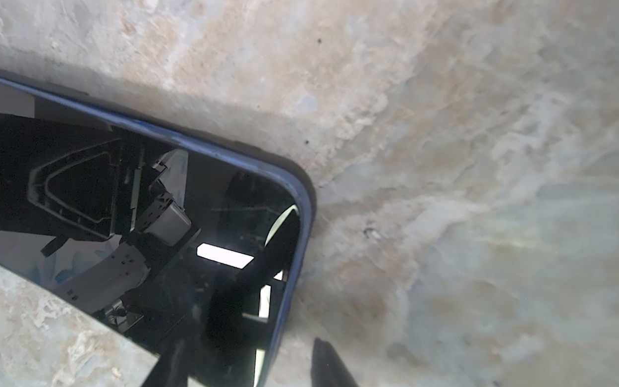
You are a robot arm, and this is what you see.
**What's the depth to the point at 431,168, in mm? Digits only.**
97

**What's the depth to the point at 596,67, in mm? Digits only.**
87

**What's the depth to the point at 216,381, in mm? Digits only.**
112

**What's the depth to the point at 83,177, in mm? Digits only.**
101

**What's the depth to the point at 67,94, in mm? Digits only.**
108

**What's the depth to the point at 522,25, in mm? Digits only.**
86

